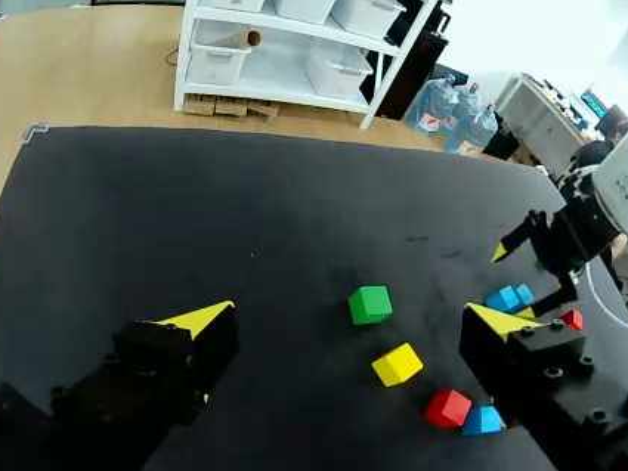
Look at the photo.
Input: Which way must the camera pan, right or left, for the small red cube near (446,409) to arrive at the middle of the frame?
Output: right
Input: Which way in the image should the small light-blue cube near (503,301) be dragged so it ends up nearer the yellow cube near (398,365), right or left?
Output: left
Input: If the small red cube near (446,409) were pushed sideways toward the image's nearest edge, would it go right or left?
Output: right
